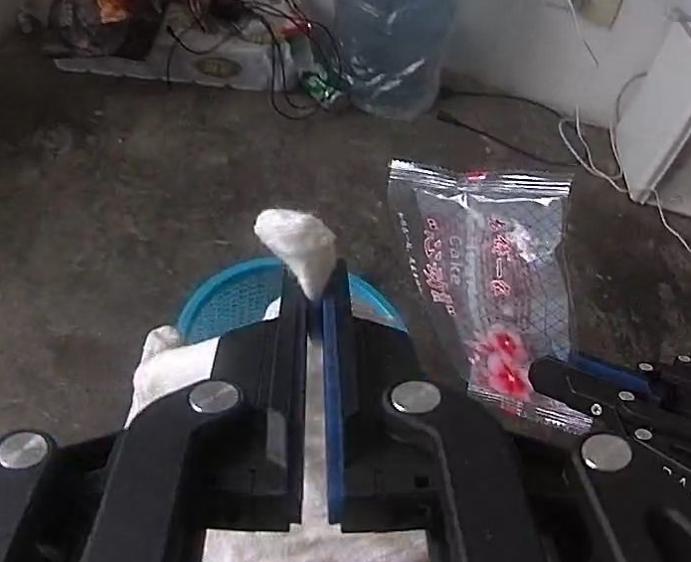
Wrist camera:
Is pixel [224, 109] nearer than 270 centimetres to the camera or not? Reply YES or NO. YES.
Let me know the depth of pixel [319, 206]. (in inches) About 41.3 inches.
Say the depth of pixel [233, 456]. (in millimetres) About 82 millimetres.
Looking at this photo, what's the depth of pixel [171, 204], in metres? About 0.971 metres.
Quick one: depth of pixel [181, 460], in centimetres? About 7.4 centimetres.
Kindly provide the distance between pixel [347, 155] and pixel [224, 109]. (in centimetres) About 25.7 centimetres.
